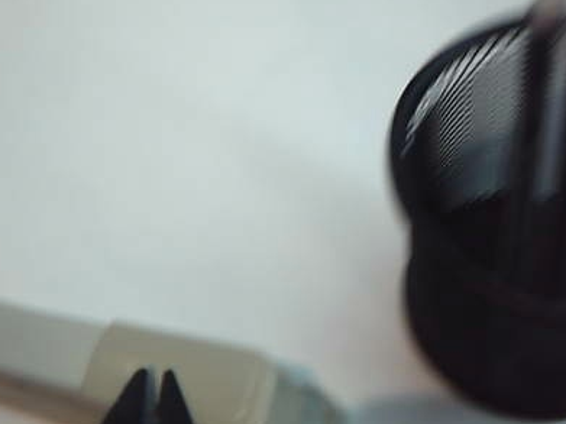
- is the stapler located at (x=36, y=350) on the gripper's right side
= no
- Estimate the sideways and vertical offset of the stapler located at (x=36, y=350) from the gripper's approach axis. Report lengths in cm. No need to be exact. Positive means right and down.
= (-6, 11)
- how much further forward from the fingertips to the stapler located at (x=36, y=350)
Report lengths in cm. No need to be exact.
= 10
